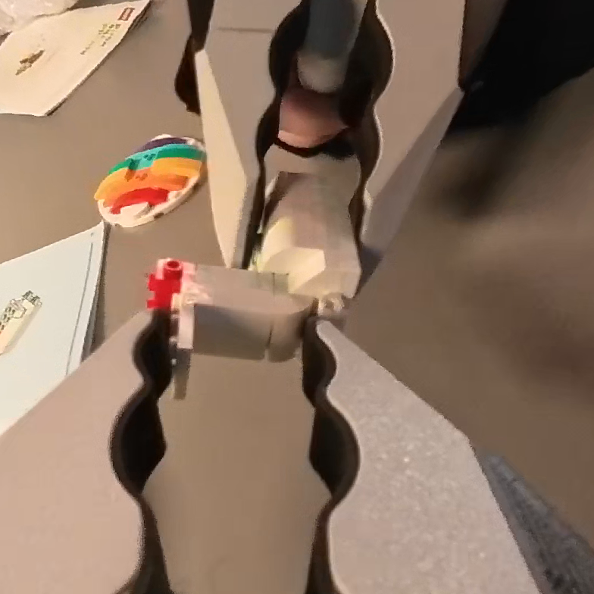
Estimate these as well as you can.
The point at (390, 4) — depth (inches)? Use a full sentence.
Seen from the camera, the point at (390, 4) lies at a depth of 7.4 inches.
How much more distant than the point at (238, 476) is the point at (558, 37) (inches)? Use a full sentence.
Subtracting the depth of the point at (238, 476) from that of the point at (558, 37) gives 2.7 inches.
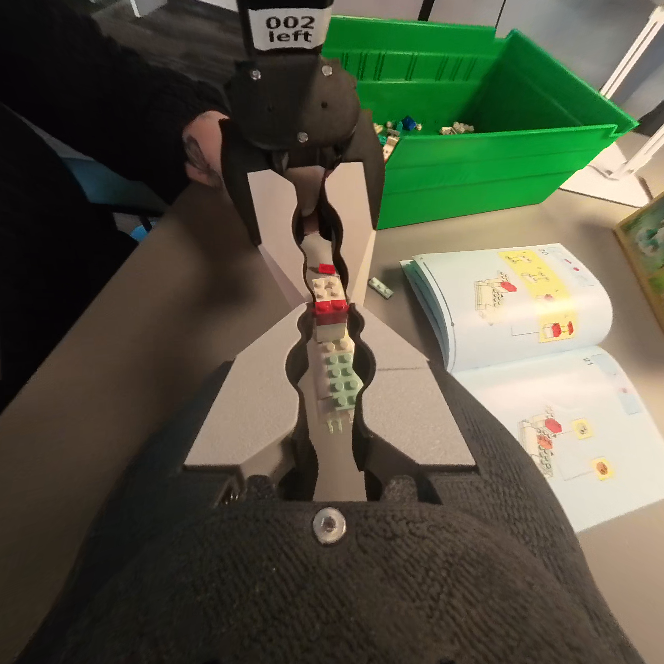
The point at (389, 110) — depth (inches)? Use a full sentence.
Seen from the camera, the point at (389, 110) lies at a depth of 14.9 inches.
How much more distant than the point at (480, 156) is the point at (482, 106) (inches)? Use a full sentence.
Subtracting the depth of the point at (480, 156) from that of the point at (482, 106) gives 6.5 inches.
